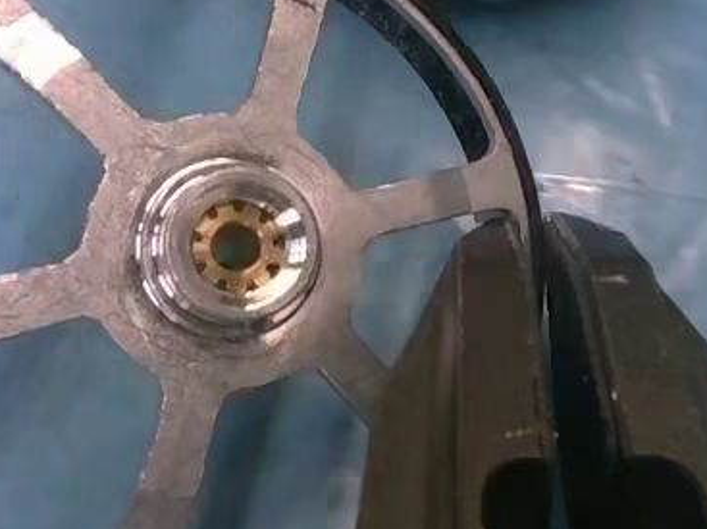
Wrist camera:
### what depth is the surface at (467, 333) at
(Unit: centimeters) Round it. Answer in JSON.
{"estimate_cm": 7}

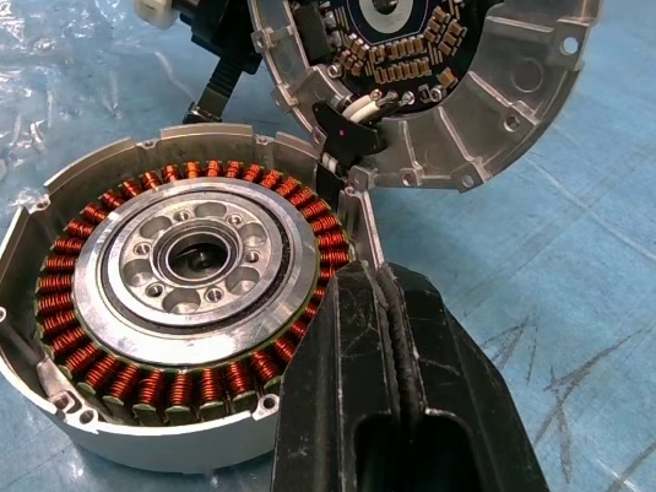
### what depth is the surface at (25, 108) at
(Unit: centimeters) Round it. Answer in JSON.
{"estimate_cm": 21}

